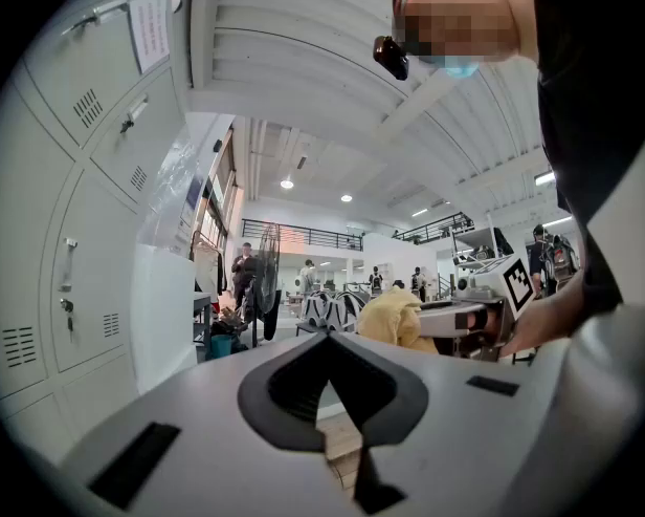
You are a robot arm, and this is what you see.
Seen from the camera, the cloth at 397,317 lies at a depth of 0.16 meters.
Of the surface at 315,114 and the surface at 424,336, the more distant from the viewpoint is the surface at 315,114.
Of the two, the surface at 200,288 and the surface at 400,265, the one nearest the camera is the surface at 200,288.
From where the picture was taken, the surface at 287,315 is about 3.69 meters away.
